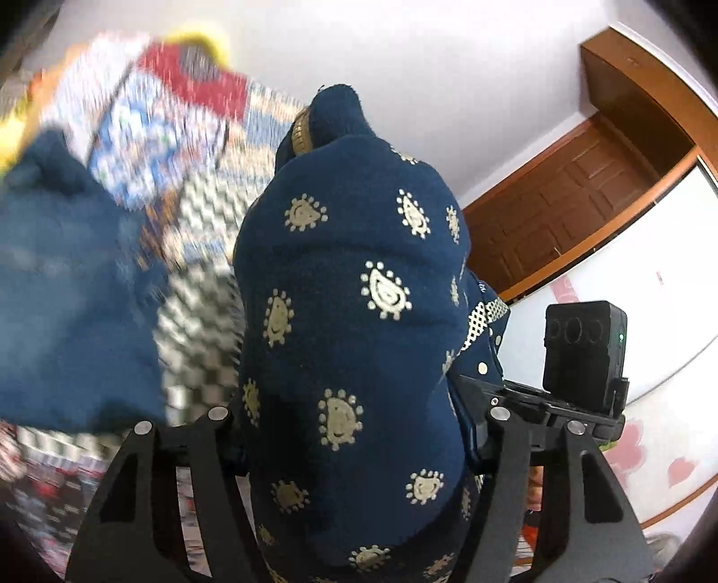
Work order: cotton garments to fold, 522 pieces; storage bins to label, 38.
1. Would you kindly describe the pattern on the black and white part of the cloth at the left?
A checkered pattern
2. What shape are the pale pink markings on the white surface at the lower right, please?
Heart-shaped
3. Taking the large navy garment at column 350, row 314 as the reference, how far behind it is the point at column 561, row 210 in depth? Give it in feet. Return JSON.
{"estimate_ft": 4.8}
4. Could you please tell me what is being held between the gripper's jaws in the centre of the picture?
A bunched-up piece of navy fabric
5. From this vantage point, how far off is the spot at column 215, row 284? Give it in feet. Return JSON.
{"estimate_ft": 0.8}
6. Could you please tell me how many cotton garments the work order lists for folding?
The work order lists 522 pieces for folding.
